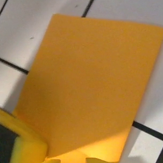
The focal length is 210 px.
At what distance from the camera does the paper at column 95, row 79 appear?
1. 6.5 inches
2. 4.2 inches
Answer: 1
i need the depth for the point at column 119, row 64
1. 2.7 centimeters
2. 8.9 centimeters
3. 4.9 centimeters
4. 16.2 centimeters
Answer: 4
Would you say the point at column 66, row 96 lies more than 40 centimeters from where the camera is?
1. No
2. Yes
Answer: 1
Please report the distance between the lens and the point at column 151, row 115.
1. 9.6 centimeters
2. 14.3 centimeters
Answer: 2
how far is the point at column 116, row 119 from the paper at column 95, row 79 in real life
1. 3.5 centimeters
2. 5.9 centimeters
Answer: 1
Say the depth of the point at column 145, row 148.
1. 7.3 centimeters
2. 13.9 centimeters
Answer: 2
